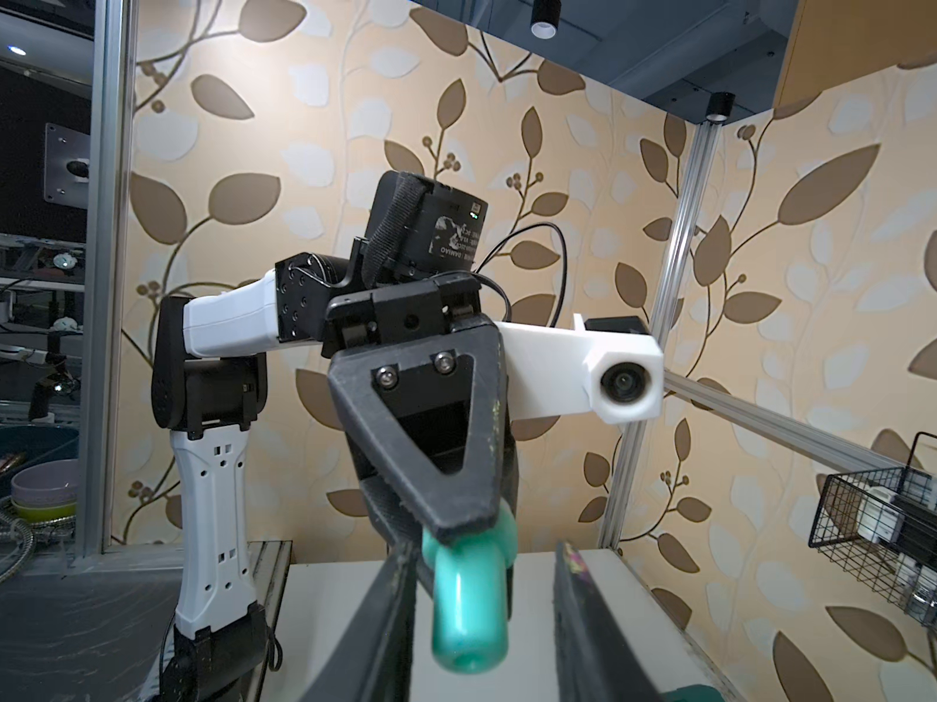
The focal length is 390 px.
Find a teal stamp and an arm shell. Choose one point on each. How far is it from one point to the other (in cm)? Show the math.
Teal stamp: pixel (467, 607), depth ≈ 9.3 cm
Arm shell: pixel (211, 486), depth ≈ 42.0 cm
Offset in the image plane ≈ 30.1 cm
Depth offset = 42.0 − 9.3 = 32.7 cm
Straight-line distance = √(offset in the image plane² + depth offset²) = √(30.1² + 32.7²) = 44.4 cm
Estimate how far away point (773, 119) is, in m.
0.758
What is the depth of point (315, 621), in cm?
63.4
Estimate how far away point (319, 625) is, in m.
0.625
